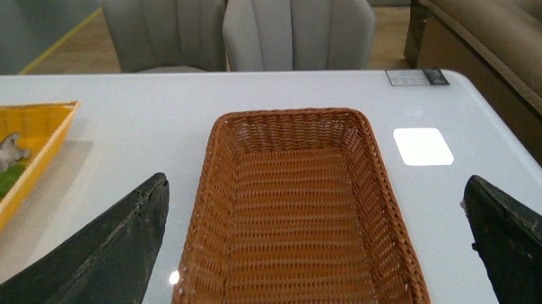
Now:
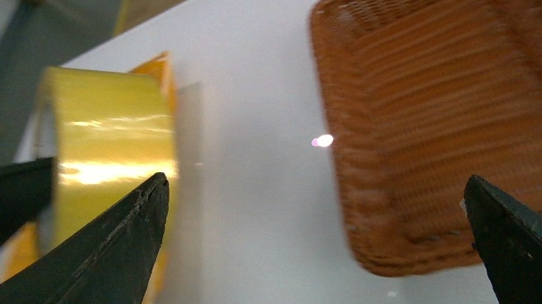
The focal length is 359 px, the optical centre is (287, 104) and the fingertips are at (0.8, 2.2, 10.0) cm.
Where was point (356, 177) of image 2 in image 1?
[202, 253]
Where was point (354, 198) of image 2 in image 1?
[193, 269]
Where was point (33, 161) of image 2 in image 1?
out of view
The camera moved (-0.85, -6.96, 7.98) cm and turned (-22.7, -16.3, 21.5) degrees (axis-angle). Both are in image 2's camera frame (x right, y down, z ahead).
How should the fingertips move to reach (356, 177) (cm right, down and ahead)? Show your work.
Same point in image 1: (202, 253)
Lens distortion: small
Corrected for the turn = (202, 253) rotated by (22.7, 16.3, -21.5) degrees = (337, 105)
Parallax in y = 105 - 177 = -72 px
Pixels from centre = 105 - 104 = 1 px
Depth = (focal length * move down - pixels from centre * move ahead) / parallax = (359 * (-6.96) - 1 * 7.98) / (-72) = (-2498.64 - 7.98) / (-72) = -2506.62 / (-72) = 34.8 cm
Right of the camera = (x - centre x) * depth / focal length = (356 - 287) * 34.8 / 359 = 6.7 cm
Down from the camera = (y - centre y) * depth / focal length = (177 - 104) * 34.8 / 359 = 7.1 cm
From the fingertips = (right, down, depth) - fingertips = (6.7, 7.1, 34.8) - (0.8, 2.2, 10.0) = (5.9, 4.9, 24.8) cm
Is that point where the fingertips would close? no
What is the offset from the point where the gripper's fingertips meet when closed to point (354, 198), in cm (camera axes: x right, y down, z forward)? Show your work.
Same point in image 1: (193, 269)
Lens distortion: small
Corrected for the turn = (193, 269) rotated by (22.7, 16.3, -21.5) degrees = (334, 119)
Parallax in y = 119 - 198 = -79 px
Pixels from centre = 119 - 104 = 15 px
Depth = (focal length * move down - pixels from centre * move ahead) / parallax = (359 * (-6.96) - 15 * 7.98) / (-79) = (-2498.64 - 119.7) / (-79) = -2618.34 / (-79) = 33.1 cm
Right of the camera = (x - centre x) * depth / focal length = (354 - 287) * 33.1 / 359 = 6.2 cm
Down from the camera = (y - centre y) * depth / focal length = (198 - 104) * 33.1 / 359 = 8.7 cm
From the fingertips = (right, down, depth) - fingertips = (6.2, 8.7, 33.1) - (0.8, 2.2, 10.0) = (5.4, 6.5, 23.1) cm
Is that point where the fingertips would close? no
